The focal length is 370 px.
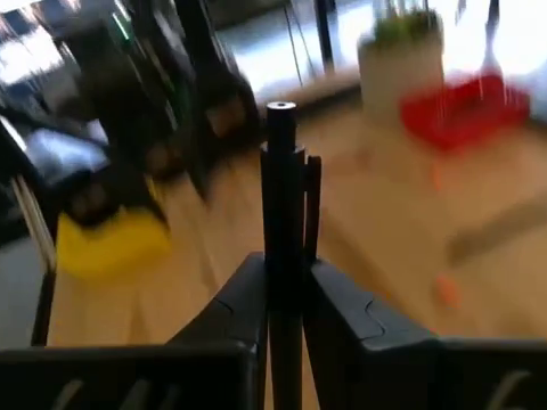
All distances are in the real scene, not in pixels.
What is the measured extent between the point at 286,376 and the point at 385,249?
36.3 centimetres

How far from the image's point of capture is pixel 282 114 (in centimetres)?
8.3

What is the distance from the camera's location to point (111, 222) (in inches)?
20.48

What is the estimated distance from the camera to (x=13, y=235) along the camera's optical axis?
0.629 m

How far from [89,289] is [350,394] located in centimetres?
52.6

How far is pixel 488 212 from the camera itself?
1.480ft

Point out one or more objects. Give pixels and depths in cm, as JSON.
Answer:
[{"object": "thin black pen", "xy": [282, 171], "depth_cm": 8.7}]

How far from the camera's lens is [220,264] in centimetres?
48.5

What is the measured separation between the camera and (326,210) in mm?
519

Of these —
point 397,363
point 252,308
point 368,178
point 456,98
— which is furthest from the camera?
point 456,98

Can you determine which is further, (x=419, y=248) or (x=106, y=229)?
(x=106, y=229)

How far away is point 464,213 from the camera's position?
458 mm

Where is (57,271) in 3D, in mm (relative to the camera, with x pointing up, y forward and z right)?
(-103, 549, -333)

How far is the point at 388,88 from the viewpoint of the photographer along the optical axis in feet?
2.013

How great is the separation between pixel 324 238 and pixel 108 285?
0.303m

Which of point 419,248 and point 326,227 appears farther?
point 326,227

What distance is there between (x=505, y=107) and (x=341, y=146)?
0.775 feet

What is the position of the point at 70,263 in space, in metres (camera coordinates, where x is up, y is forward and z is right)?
(-0.078, 0.476, -0.271)
